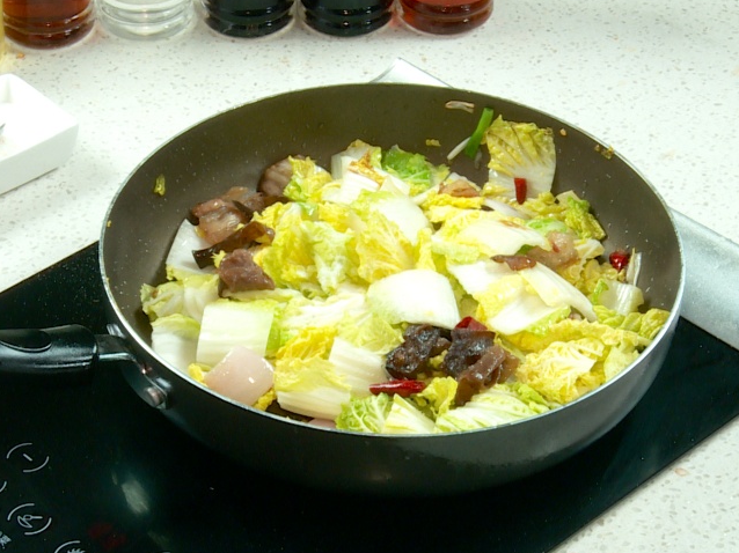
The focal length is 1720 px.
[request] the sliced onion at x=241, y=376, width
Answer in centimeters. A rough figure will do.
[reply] 3 cm.
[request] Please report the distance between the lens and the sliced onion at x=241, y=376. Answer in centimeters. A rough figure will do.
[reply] 75 cm.
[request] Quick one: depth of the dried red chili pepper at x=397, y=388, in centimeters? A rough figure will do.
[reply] 75 cm.
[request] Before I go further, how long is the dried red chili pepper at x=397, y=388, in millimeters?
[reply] 25 mm.
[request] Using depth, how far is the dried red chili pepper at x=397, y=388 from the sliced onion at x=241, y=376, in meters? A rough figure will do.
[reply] 0.07 m.
